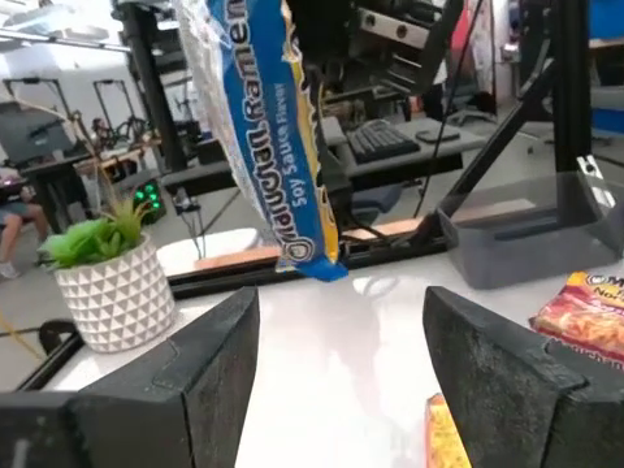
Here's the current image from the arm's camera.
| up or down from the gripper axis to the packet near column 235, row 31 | Up. |
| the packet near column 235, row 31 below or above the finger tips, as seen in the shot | Above. |
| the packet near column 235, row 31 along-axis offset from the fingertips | 5.3 cm. |
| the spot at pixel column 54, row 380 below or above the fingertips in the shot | Below. |
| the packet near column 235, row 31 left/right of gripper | Left. |
